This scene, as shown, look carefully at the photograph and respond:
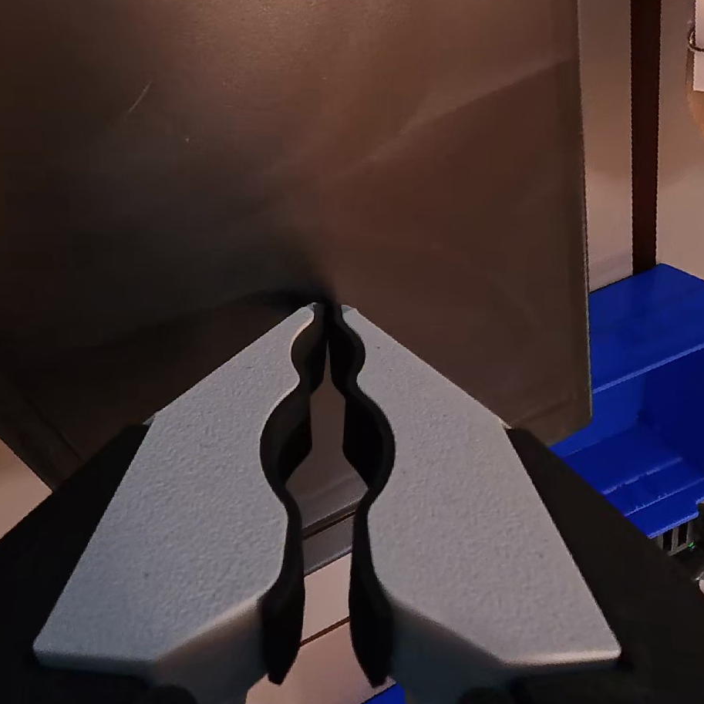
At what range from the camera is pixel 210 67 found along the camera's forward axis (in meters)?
0.116

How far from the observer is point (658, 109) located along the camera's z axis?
42.9 cm

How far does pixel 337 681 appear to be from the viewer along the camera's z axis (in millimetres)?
715

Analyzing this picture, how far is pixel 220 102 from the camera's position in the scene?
4.74 inches

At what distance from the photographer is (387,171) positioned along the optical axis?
0.467ft

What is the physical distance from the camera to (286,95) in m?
0.124
